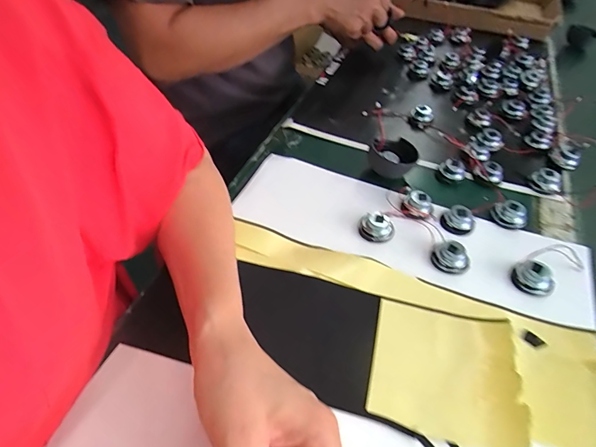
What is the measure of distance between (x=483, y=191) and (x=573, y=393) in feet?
0.824

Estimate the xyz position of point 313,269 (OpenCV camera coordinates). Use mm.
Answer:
(15, 45, 361)

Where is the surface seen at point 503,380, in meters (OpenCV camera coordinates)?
(0.159, 0.122, 0.287)

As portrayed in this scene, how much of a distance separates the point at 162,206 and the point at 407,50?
592 mm

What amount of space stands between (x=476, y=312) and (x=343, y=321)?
0.397ft

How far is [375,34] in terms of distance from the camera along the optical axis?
0.662 meters

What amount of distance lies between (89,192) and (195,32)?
0.367 metres

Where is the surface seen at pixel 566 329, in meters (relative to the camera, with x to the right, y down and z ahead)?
(0.240, 0.095, 0.333)

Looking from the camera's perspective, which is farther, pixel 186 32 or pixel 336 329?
pixel 186 32

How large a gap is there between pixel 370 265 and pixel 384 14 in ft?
1.481

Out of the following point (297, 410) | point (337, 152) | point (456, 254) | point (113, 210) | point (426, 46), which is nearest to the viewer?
point (297, 410)

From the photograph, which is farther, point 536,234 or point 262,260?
point 536,234

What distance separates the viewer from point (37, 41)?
7.74 inches

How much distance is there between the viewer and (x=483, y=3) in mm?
921

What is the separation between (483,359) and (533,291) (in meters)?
0.101

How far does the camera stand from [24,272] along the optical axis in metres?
0.191

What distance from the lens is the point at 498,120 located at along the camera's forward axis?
54.6 cm

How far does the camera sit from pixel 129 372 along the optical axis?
295mm

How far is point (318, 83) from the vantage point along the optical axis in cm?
63.2

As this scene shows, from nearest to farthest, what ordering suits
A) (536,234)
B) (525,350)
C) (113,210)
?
1. (113,210)
2. (525,350)
3. (536,234)

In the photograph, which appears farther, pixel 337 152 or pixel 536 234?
pixel 337 152

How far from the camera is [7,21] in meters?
0.181

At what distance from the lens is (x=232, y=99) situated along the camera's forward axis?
69.4 cm
